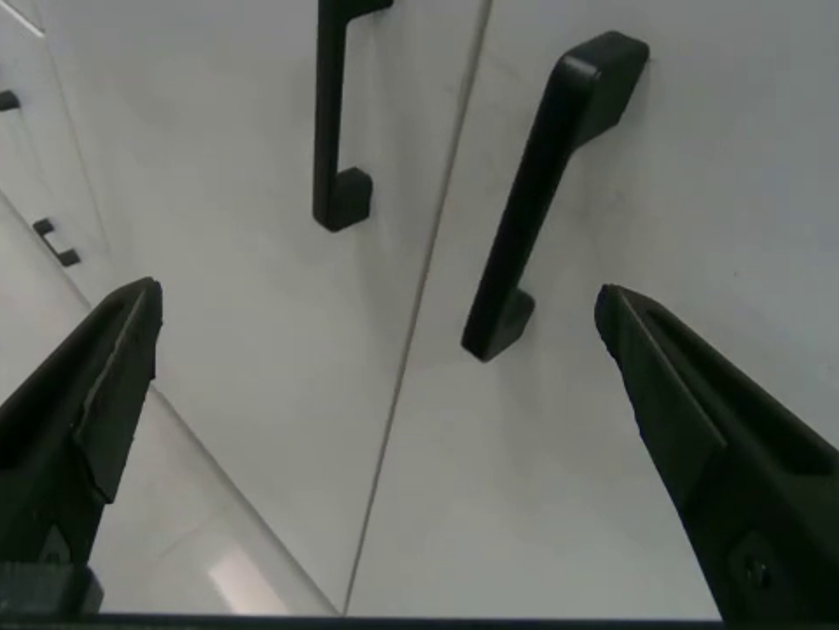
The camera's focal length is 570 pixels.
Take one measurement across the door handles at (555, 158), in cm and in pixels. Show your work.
True span ~ 9.6 cm
Edges: (468, 350), (614, 32)
Apparent span = sqrt((614 - 468)**2 + (350 - 32)**2) = 350 px
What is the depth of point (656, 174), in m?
0.14
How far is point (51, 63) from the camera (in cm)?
42.8
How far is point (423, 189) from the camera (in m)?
0.20
